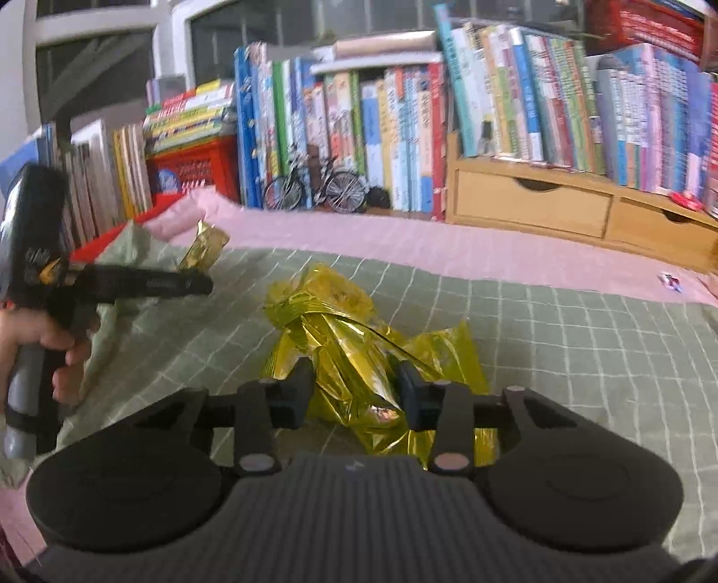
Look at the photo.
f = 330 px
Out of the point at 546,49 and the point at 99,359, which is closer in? the point at 99,359
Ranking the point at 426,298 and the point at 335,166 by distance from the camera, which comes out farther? the point at 335,166
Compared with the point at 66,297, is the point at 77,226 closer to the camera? no
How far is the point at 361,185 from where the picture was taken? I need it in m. around 0.520m
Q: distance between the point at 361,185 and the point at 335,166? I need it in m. around 0.055m
